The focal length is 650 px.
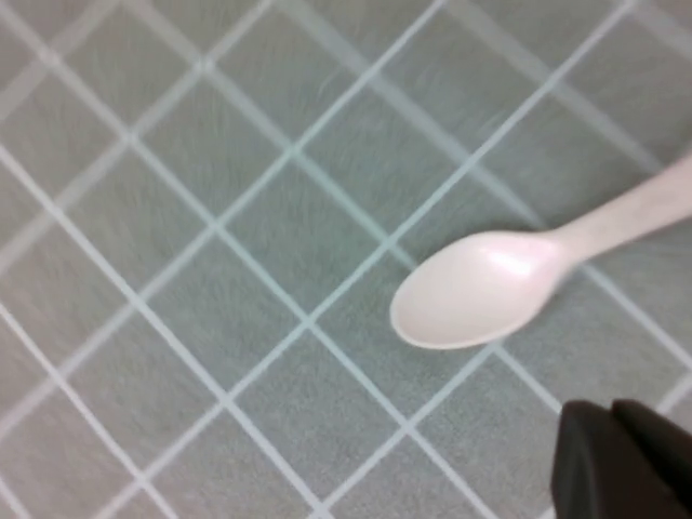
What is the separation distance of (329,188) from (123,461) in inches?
4.60

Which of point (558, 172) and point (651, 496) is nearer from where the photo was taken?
point (651, 496)

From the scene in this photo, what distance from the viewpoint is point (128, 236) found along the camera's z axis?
9.31 inches

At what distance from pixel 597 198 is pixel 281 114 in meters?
0.112

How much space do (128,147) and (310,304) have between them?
0.295 feet

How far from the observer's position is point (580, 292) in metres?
0.212

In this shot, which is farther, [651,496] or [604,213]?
[604,213]

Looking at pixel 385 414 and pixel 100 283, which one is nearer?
pixel 385 414

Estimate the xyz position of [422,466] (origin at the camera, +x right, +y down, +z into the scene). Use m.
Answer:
(0.025, 0.062, 0.211)

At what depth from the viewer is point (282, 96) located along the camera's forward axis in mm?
236

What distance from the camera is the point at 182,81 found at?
0.793ft

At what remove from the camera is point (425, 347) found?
0.205 meters

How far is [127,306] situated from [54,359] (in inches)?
1.25

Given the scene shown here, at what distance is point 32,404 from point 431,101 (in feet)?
0.576

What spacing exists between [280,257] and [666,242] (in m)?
0.126

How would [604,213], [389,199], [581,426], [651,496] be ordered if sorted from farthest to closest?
1. [389,199]
2. [604,213]
3. [581,426]
4. [651,496]

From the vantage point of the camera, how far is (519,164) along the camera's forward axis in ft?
0.724

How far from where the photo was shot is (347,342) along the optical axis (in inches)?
8.66

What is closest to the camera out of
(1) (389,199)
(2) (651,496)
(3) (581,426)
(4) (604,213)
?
(2) (651,496)

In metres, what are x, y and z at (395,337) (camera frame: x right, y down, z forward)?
(0.017, 0.021, 0.218)

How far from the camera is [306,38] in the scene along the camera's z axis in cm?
23.9

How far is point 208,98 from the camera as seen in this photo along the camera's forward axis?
0.240 m

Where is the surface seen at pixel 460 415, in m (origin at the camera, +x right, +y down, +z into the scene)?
(0.037, 0.046, 0.212)
